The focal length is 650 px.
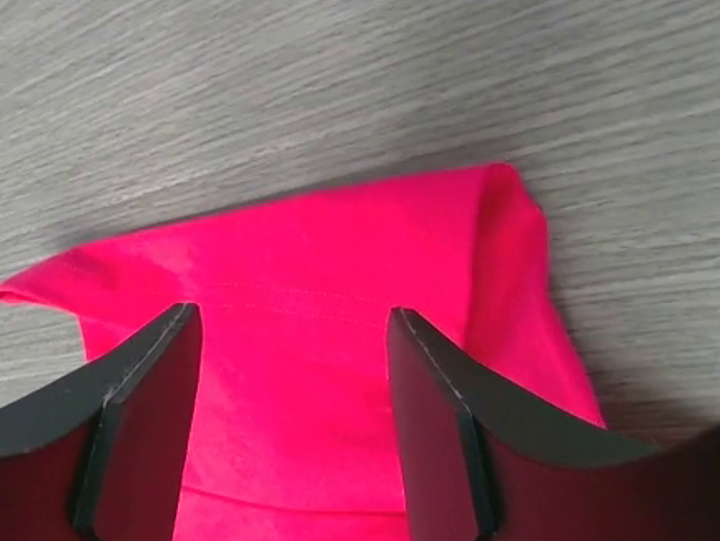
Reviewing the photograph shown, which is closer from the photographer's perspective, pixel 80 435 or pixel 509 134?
pixel 80 435

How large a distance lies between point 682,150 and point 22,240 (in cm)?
23.9

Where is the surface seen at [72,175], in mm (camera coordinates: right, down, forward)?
(-110, -36, 239)

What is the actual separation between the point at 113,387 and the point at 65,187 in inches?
6.97

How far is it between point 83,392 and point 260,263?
122mm

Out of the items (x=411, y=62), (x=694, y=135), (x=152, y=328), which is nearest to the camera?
(x=152, y=328)

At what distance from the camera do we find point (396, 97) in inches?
7.13

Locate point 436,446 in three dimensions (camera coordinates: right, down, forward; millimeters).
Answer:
(11, 25, 96)

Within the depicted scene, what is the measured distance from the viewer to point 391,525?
8.56 inches

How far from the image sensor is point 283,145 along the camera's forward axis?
0.654 ft

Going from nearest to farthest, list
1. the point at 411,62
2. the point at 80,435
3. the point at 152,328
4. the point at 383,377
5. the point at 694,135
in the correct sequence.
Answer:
the point at 80,435, the point at 152,328, the point at 694,135, the point at 411,62, the point at 383,377

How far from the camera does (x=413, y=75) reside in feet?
0.58

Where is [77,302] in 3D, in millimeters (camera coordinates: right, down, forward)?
(-104, 12, 232)

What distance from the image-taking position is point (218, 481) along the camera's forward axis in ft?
0.80

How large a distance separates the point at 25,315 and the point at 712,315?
253 mm

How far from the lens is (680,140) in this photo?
0.515 ft

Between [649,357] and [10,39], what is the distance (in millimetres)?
242

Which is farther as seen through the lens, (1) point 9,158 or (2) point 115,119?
(1) point 9,158

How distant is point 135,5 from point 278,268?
0.329ft

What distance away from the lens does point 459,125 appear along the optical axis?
17.7 cm

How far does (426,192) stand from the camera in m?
0.18

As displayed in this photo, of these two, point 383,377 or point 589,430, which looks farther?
point 383,377

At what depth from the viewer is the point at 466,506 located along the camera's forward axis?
0.263ft
